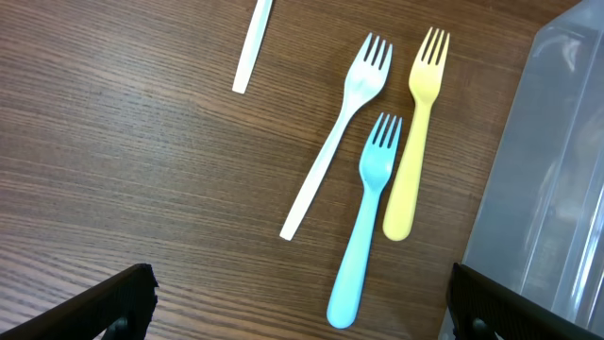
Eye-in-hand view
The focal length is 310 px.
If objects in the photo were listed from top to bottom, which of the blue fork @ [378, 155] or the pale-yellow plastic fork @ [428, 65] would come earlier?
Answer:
the pale-yellow plastic fork
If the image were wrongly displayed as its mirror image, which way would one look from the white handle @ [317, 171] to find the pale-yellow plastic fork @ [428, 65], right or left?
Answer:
left
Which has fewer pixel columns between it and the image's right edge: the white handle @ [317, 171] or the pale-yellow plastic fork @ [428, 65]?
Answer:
the pale-yellow plastic fork
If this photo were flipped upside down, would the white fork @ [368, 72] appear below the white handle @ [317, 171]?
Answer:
yes
